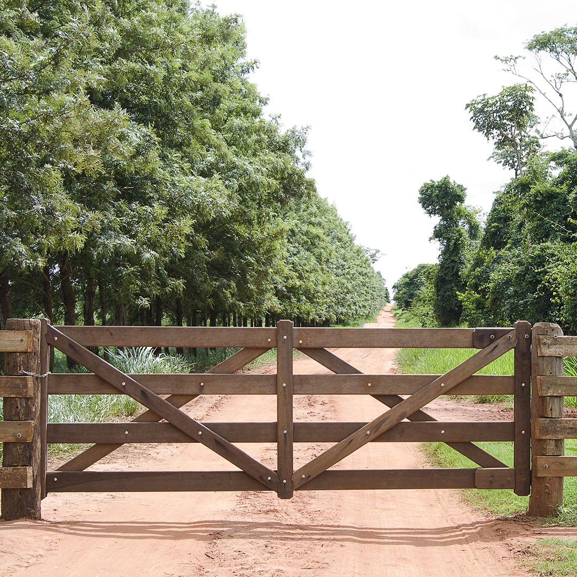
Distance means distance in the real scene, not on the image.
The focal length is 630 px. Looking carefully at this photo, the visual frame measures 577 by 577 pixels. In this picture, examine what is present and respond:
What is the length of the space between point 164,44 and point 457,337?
43.4 ft

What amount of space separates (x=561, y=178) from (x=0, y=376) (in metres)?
23.4

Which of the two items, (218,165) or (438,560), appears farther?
(218,165)

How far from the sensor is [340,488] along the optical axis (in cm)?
579

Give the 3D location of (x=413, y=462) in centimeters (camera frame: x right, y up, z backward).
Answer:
(167, -232, -847)

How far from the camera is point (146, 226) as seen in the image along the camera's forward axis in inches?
573

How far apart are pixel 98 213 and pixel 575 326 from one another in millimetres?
12063

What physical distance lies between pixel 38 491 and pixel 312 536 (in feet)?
8.06

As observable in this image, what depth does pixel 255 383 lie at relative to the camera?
18.8ft

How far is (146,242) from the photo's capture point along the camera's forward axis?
48.6ft

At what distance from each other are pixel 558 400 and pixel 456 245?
130 feet

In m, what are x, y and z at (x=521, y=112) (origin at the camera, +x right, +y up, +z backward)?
(14.10, 10.63, -38.47)

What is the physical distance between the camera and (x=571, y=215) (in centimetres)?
2328

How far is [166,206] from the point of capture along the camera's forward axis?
625 inches

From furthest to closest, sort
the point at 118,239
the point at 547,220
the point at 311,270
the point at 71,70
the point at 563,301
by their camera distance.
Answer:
the point at 311,270 > the point at 547,220 > the point at 563,301 > the point at 118,239 > the point at 71,70

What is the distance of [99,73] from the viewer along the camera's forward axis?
45.2ft

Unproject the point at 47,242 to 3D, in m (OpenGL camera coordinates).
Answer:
(-3.97, 0.76, -10.45)

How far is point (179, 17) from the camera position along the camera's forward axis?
18844 millimetres

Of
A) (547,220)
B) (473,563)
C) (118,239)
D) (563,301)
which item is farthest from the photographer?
(547,220)

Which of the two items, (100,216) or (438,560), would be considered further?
(100,216)

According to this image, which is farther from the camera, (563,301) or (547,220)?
(547,220)

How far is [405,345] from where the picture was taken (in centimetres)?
574

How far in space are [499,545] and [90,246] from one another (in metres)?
10.8
